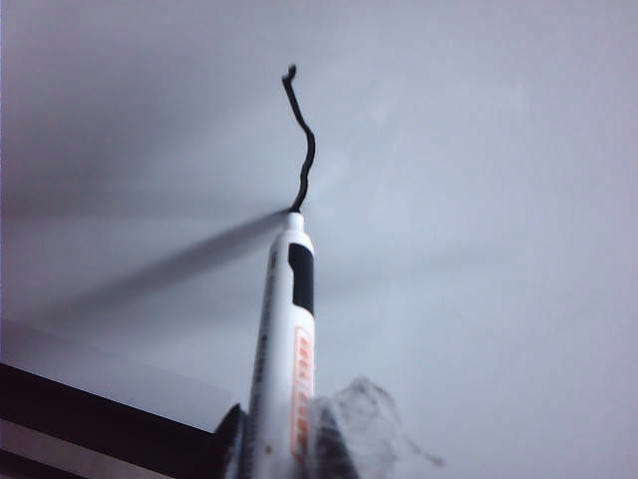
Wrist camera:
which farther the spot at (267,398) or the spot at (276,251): spot at (276,251)
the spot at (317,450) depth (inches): 3.5
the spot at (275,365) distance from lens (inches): 4.3
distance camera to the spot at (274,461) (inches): 3.5
